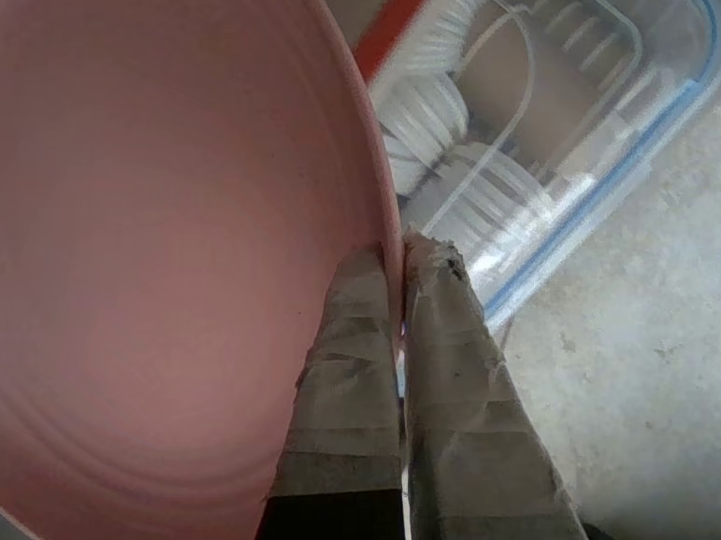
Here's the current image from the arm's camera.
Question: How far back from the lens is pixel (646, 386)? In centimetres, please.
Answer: 61.9 centimetres

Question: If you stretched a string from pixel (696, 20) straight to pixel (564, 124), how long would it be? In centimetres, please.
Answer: 7.6 centimetres

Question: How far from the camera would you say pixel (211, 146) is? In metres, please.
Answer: 0.166 metres

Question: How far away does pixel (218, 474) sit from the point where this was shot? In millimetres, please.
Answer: 176 millimetres

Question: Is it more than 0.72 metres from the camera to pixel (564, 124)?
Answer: no

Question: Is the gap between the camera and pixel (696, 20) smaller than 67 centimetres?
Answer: yes

